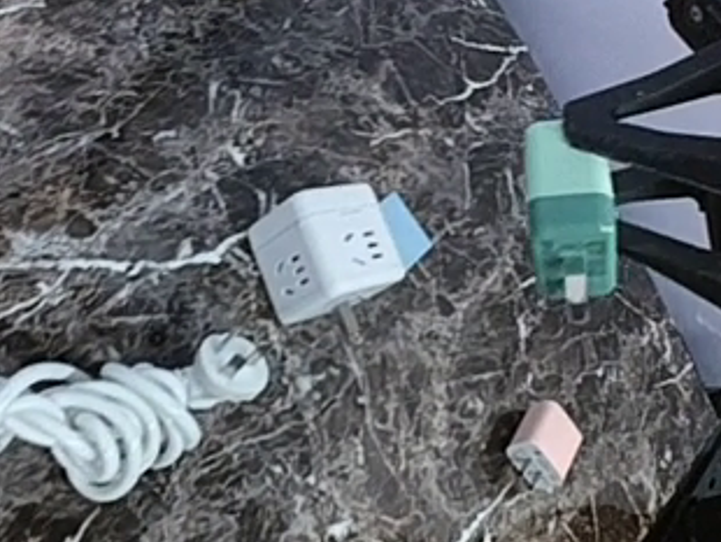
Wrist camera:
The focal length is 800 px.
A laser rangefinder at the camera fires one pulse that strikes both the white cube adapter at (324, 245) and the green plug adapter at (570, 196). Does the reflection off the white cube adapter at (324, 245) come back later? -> Yes.
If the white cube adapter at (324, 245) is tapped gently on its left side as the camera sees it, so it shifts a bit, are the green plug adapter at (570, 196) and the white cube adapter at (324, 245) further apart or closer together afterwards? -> Closer together.
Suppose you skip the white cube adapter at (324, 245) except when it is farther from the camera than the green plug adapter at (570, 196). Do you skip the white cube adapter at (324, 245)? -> No.
